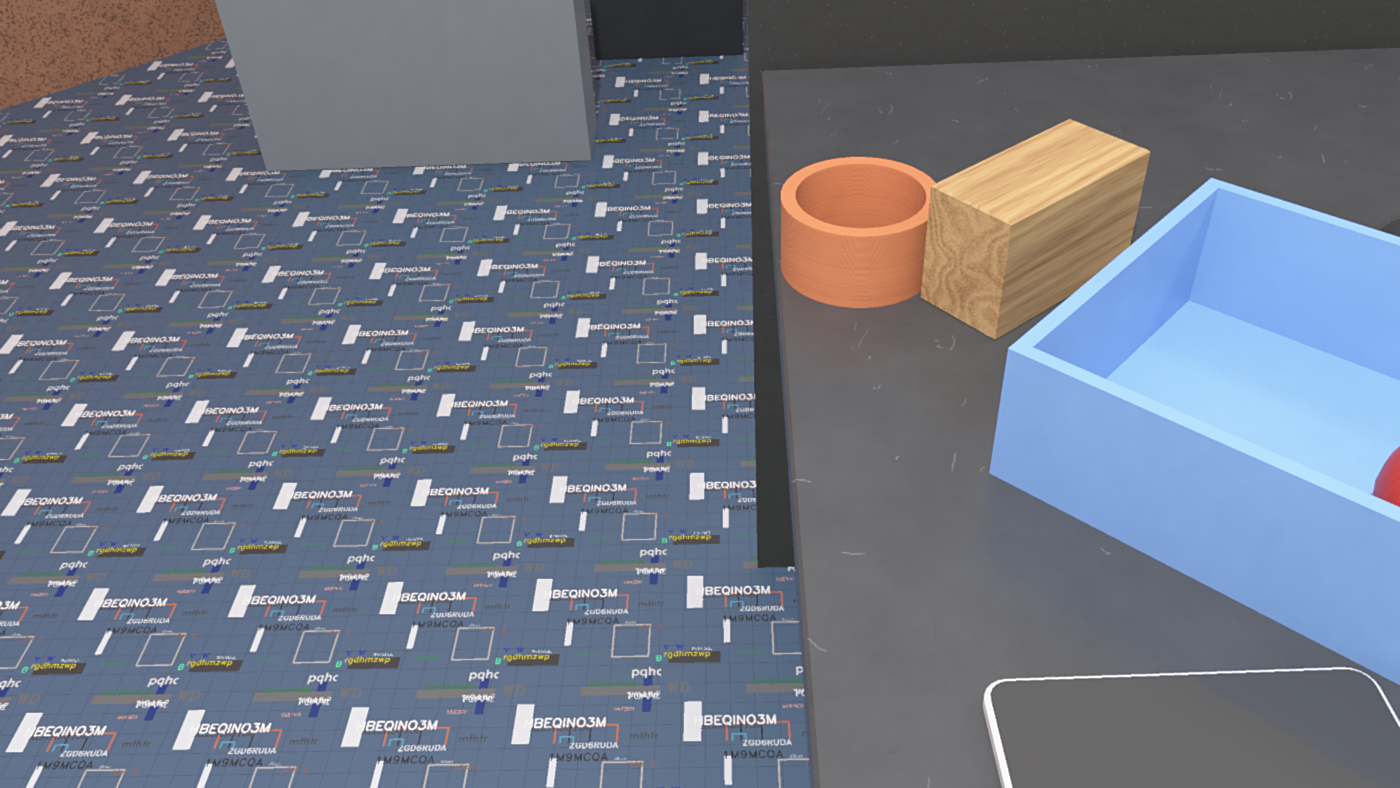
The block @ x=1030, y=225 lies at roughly 24 inches from the camera.
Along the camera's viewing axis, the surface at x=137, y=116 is 93 inches out.
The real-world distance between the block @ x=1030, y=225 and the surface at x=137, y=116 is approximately 88 inches.
